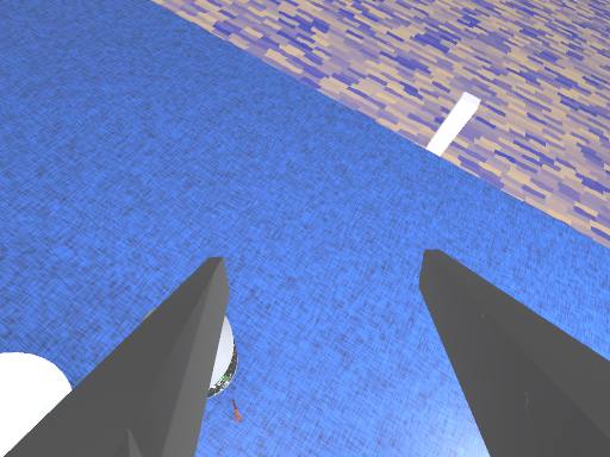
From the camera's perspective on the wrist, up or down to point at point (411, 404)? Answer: Down
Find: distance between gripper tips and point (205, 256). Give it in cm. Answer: 32cm
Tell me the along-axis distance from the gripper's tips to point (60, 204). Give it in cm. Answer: 29cm
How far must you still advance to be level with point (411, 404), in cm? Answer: 13cm
